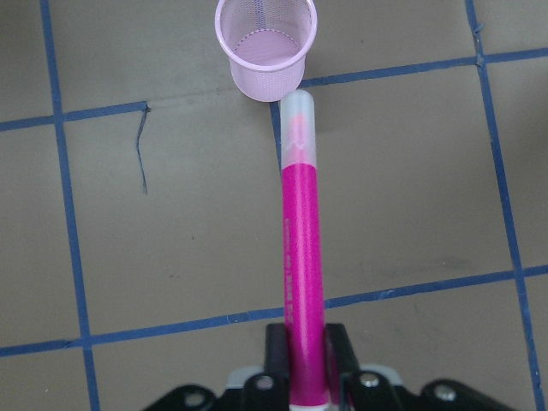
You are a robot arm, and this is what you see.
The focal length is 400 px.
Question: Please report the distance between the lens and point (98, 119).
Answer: Roughly 44.2 centimetres from the viewpoint.

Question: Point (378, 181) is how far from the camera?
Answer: 44.3 centimetres.

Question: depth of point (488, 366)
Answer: Looks like 43.6 centimetres.

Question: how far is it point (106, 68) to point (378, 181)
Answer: 32.8 centimetres or so.

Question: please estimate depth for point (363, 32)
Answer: It's 45.0 centimetres away.

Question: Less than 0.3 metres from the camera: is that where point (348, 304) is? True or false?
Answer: False.

